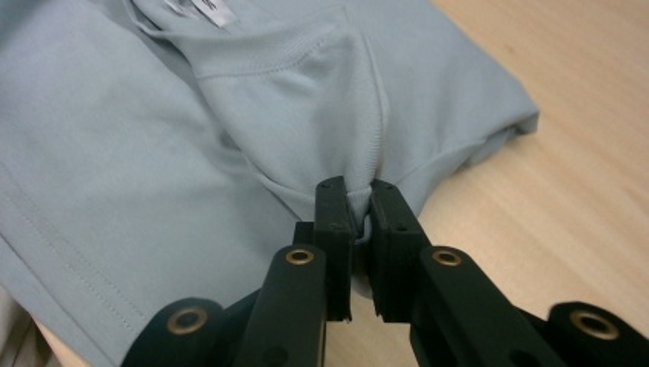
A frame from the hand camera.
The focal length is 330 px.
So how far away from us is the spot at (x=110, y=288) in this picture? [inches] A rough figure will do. The camera is 4in from the spot at (x=110, y=288).
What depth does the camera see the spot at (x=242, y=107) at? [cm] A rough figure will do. Around 15cm.
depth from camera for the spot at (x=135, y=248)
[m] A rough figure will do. I'd say 0.12m.
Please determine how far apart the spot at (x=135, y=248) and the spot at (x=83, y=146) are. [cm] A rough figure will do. Approximately 6cm.
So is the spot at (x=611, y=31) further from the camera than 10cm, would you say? yes
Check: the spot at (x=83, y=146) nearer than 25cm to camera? yes
